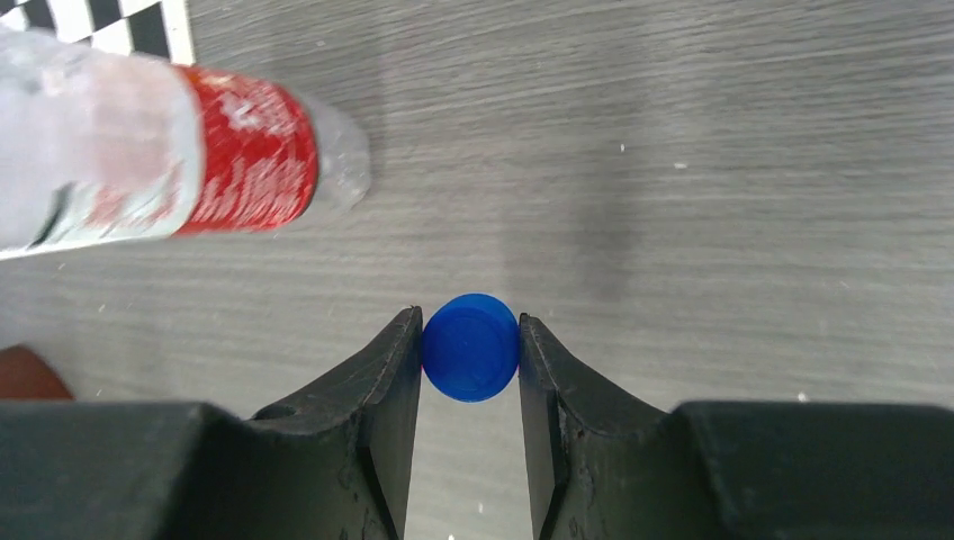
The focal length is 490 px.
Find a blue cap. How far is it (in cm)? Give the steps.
Location: (471, 332)
Endpoints: (470, 294), (470, 401)
Size in pixels = 401 - 294 = 107 px
Physical size ≈ 3.0 cm
Depth = focal length * physical size / size in pixels = 490 * 3.0 / 107 = 13.7 cm
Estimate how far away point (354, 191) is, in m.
0.22
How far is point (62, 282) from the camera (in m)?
0.37
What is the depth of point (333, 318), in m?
0.25
